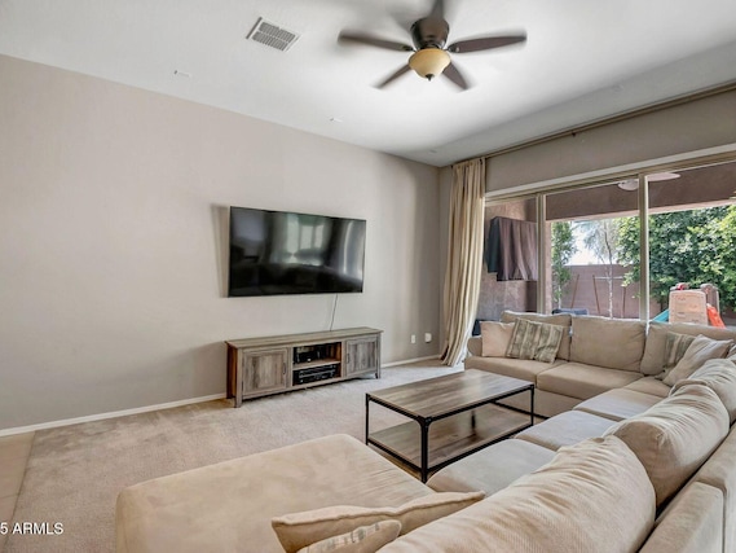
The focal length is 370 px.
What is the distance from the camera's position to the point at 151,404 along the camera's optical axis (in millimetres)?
3515

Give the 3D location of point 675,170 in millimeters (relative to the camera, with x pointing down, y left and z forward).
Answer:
(-1034, -3007, 3420)

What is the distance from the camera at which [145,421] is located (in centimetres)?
323

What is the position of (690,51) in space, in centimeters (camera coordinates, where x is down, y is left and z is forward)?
(-166, -238, 258)

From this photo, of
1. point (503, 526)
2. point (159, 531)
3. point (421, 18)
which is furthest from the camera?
point (421, 18)

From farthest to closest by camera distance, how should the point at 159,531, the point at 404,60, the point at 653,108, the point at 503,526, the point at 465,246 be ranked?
1. the point at 465,246
2. the point at 653,108
3. the point at 404,60
4. the point at 159,531
5. the point at 503,526

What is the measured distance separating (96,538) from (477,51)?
3.50 m

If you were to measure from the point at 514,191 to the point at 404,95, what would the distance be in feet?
7.11

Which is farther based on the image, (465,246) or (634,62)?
(465,246)

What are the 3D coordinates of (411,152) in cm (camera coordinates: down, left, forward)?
(-171, -62, 501)

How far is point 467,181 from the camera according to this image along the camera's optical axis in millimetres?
5165

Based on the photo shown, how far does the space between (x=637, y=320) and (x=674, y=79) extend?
2.10 metres

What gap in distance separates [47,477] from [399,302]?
3880 mm

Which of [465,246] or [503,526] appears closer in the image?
[503,526]

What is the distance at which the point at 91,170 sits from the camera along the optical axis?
3.26m

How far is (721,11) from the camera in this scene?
7.17ft

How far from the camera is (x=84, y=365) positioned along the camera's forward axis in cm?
324

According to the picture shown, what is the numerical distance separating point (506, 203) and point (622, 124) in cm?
164

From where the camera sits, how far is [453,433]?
2530mm

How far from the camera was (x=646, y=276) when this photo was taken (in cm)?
360

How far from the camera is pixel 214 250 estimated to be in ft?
12.5

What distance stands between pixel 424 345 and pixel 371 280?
4.63 feet

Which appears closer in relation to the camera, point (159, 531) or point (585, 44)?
point (159, 531)
